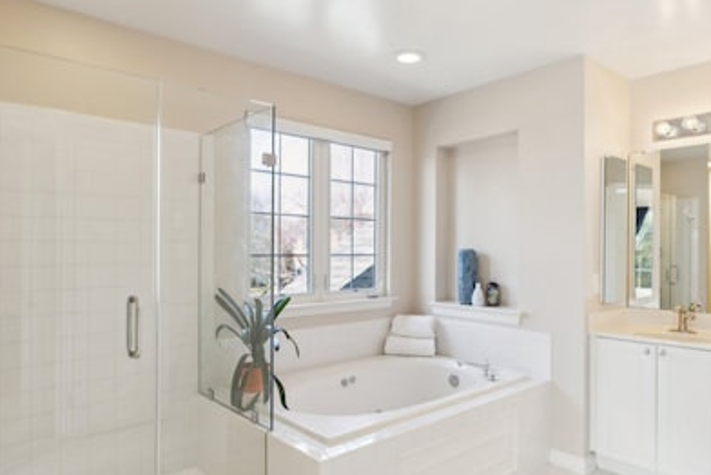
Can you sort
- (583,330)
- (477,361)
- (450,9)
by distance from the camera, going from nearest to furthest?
(450,9) < (583,330) < (477,361)

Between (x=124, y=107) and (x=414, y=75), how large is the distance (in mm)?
1755

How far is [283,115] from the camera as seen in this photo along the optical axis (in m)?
3.28

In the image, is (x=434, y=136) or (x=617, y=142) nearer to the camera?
(x=617, y=142)

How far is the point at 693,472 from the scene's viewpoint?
2.37 meters

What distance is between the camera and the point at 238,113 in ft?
8.52

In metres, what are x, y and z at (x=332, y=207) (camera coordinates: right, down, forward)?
(-0.15, -0.22, 3.58)

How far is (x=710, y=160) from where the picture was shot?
9.08ft

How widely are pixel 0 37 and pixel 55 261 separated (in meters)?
1.06

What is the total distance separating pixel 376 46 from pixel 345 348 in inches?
80.6

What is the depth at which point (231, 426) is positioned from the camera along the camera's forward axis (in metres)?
2.53

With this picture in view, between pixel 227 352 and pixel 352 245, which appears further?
pixel 352 245

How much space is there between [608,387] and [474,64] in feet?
7.03

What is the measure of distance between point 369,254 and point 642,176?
201cm

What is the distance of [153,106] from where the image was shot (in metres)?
2.60

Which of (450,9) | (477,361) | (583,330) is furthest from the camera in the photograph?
(477,361)

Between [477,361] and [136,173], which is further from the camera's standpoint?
[477,361]

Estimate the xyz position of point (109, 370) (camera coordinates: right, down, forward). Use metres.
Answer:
(-1.24, 0.68, 2.61)

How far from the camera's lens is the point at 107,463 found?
8.37ft

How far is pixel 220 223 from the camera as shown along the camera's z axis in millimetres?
2665

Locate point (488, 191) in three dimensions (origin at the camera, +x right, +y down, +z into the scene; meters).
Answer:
(1.04, -0.36, 3.65)

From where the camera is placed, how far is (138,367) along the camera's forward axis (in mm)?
2648

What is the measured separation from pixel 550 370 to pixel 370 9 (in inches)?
92.6
